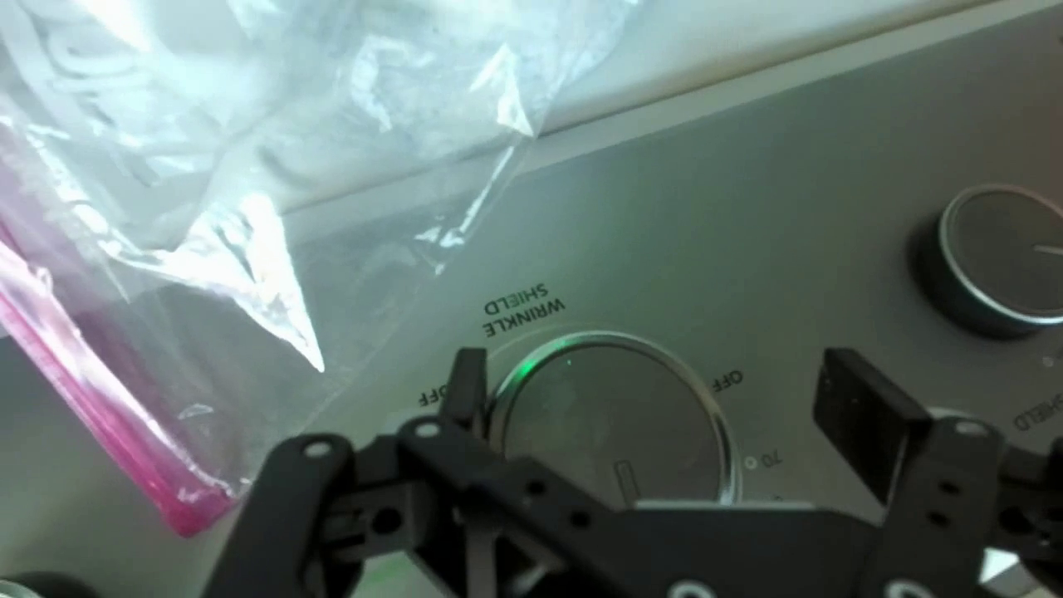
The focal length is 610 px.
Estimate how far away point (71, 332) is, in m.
0.134
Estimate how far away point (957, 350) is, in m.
0.195
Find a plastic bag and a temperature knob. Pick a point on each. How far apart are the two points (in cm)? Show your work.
Plastic bag: at (212, 119), depth ≈ 15.4 cm
Temperature knob: at (991, 246), depth ≈ 19.5 cm
Gap in the image plane ≈ 22.9 cm
Depth gap = 19.5 − 15.4 = 4.1 cm
Total distance = √(gap in the image plane² + depth gap²) = √(22.9² + 4.1²) = 23.3 cm
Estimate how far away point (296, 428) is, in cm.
17.0
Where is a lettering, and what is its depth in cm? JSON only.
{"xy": [732, 379], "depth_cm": 18.7}
